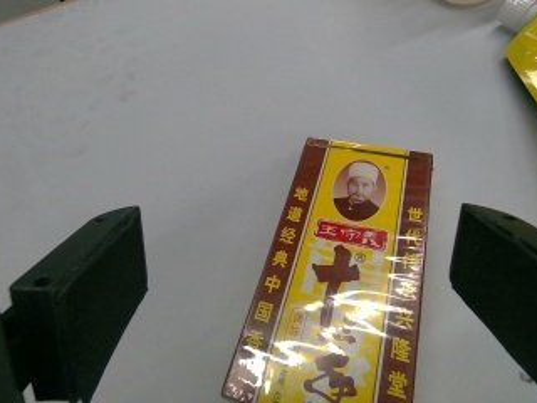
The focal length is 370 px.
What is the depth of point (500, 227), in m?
0.080
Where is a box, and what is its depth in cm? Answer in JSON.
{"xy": [328, 348], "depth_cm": 12.2}
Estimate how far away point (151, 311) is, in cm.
16.2
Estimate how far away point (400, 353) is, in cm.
11.9
